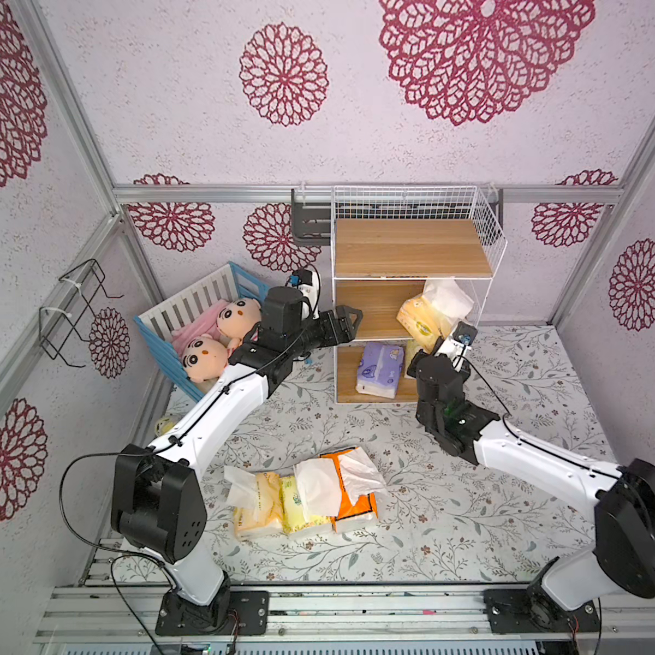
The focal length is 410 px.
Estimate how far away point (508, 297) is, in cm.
123.7
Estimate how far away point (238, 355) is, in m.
0.612
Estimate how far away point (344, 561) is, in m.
0.820
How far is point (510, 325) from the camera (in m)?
1.250
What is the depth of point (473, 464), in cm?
62.2
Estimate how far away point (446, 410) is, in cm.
62.9
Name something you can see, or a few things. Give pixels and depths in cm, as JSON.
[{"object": "blue white toy crib", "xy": [160, 322], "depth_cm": 100.6}]
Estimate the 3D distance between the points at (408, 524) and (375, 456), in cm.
16.9
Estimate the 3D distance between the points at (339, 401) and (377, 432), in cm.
13.2
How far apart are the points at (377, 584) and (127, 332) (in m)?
0.854
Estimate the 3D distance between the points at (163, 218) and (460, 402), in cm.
85.1
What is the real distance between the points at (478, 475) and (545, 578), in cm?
30.3
